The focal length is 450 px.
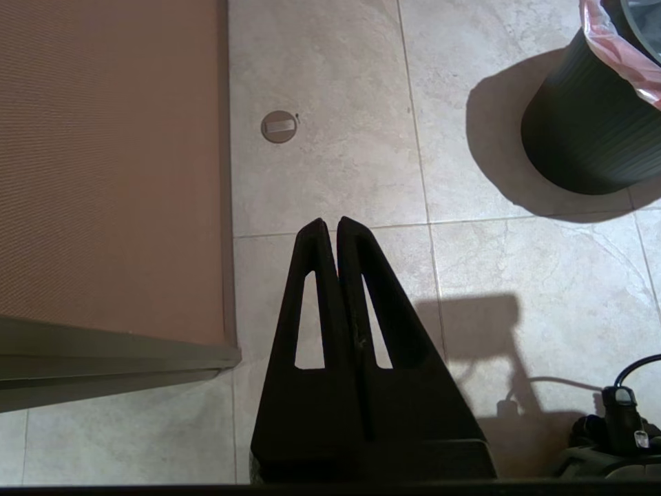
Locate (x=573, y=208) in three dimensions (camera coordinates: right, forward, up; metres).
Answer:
(0.364, 0.712, 0.059)

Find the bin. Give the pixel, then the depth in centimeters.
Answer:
(599, 133), 57.4 centimeters

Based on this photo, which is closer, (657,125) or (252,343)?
(657,125)

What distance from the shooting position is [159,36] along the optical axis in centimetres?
42.4

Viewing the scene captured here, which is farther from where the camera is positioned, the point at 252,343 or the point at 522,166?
the point at 522,166

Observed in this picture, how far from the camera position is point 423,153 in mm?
729

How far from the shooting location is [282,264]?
677mm

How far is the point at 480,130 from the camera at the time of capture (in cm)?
74.3

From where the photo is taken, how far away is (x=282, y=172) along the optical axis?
2.341ft

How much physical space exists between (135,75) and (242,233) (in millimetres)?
350

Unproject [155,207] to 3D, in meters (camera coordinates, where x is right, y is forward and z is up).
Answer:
(-0.152, 0.377, 0.035)

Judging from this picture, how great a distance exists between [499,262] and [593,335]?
160mm

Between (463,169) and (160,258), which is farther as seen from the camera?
(463,169)

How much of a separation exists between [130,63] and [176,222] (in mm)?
147

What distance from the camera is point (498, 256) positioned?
0.689 m

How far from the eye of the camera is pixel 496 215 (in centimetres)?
70.5

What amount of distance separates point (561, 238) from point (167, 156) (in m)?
0.576

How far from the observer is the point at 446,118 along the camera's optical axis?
2.451ft
